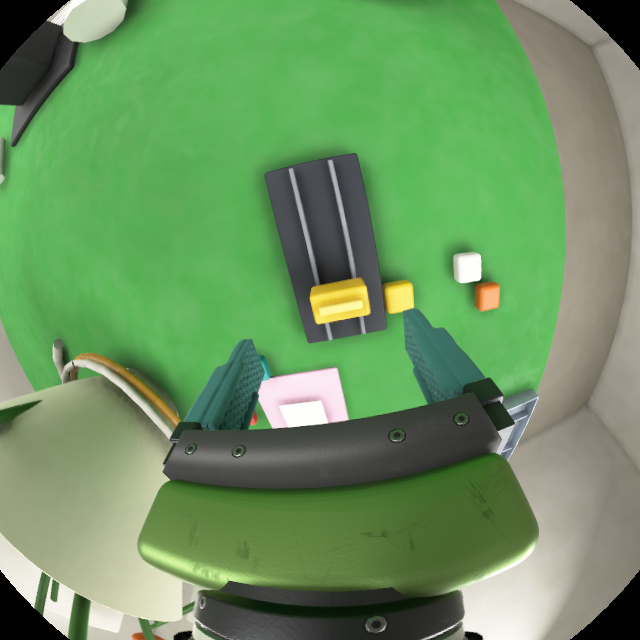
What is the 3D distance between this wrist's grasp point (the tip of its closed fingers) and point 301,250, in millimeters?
114

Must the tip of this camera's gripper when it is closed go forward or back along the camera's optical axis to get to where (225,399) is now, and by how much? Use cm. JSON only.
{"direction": "back", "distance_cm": 5.2}

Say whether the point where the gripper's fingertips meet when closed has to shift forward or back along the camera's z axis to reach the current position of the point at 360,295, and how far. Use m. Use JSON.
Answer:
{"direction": "forward", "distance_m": 0.053}

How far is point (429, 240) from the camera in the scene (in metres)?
0.24

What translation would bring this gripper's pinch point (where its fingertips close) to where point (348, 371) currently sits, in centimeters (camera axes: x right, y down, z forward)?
(3.0, 5.1, 15.4)

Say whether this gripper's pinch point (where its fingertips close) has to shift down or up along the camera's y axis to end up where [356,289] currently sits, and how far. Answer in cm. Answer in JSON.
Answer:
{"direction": "up", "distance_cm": 4.1}

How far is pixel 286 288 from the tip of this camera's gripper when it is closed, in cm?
12.9

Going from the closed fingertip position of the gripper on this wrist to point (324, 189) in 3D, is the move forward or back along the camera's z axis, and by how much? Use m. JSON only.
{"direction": "forward", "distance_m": 0.051}

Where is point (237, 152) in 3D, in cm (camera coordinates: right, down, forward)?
(-8.5, -17.3, 20.2)

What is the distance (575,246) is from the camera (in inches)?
33.21

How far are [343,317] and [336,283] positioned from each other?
0.111 feet

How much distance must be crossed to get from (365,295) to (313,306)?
4.6 centimetres

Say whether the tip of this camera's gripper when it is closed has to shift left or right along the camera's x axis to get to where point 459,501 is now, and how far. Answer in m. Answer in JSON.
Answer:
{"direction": "right", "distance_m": 0.022}

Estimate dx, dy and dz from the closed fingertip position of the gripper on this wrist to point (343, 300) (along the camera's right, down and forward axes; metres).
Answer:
(0.014, -0.032, 0.056)

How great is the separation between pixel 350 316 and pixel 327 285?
0.04m

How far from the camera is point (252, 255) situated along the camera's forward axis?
0.25m

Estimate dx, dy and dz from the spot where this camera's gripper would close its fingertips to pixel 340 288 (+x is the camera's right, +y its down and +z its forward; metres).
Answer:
(0.012, -0.042, 0.056)

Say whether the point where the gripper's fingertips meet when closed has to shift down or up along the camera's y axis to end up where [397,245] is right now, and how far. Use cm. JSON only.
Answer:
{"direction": "up", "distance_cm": 9.3}

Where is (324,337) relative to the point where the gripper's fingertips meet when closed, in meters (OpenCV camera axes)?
(-0.001, 0.004, 0.114)

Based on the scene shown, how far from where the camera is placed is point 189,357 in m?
0.31
